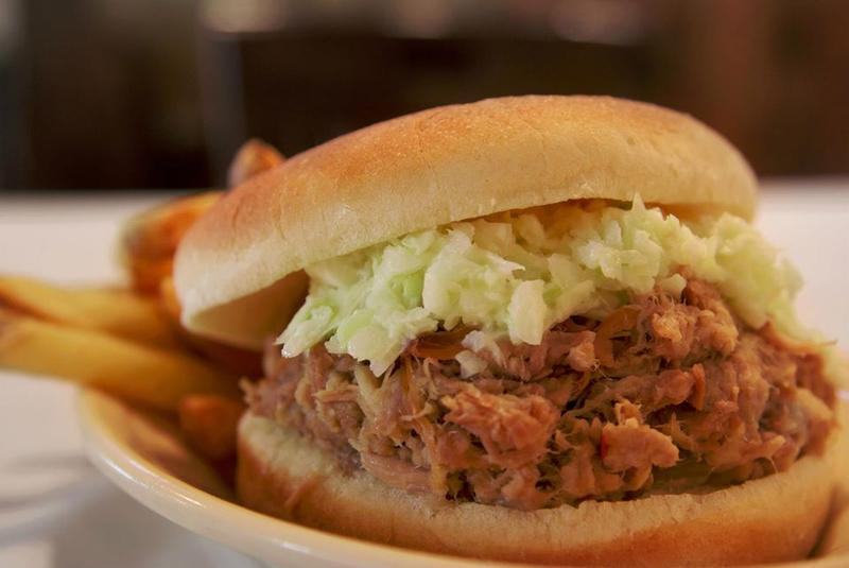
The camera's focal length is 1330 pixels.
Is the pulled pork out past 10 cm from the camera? yes
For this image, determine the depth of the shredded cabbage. approx. 24.5 cm
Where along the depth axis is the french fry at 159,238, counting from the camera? approx. 34.5 cm
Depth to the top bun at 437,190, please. approx. 23.5 cm
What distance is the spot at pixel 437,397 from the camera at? approx. 24.0 cm
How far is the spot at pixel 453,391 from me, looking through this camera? approx. 23.9 cm
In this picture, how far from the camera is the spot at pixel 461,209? approx. 23.5 cm
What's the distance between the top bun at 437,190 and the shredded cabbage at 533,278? approx. 2.6 cm
